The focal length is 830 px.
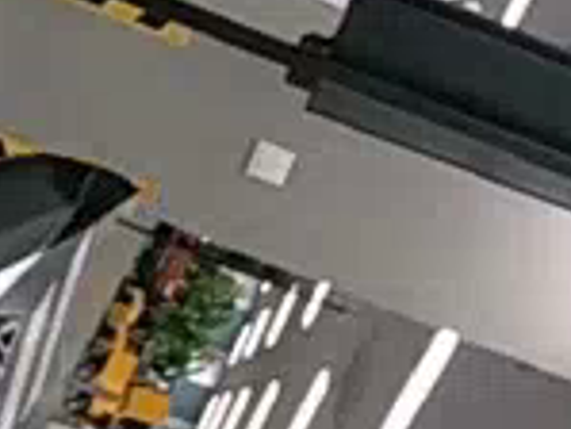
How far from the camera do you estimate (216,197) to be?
2.598 m

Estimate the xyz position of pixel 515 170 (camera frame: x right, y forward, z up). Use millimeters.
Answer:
(492, 1761, 96)

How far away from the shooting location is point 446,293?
2652 millimetres

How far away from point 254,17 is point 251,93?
0.843ft

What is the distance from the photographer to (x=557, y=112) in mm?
1704

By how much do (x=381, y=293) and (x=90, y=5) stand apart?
1.258 meters

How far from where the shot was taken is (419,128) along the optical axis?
1.730 meters

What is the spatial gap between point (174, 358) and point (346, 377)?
3.684 m

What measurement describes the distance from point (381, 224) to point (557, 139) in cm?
92.2

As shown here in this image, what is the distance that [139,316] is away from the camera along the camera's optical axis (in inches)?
368.48

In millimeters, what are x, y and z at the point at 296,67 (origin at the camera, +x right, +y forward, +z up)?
(24, 1647, 298)

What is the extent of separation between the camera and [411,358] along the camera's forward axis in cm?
512.8

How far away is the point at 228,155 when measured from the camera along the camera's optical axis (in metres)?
2.527

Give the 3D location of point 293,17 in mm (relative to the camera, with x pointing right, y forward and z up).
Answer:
(24, 2516, 612)

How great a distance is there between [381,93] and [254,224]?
104.2 centimetres

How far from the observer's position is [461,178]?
2.468 m

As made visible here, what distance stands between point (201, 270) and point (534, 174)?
7.751 m

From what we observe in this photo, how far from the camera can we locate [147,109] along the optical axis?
2.487 metres
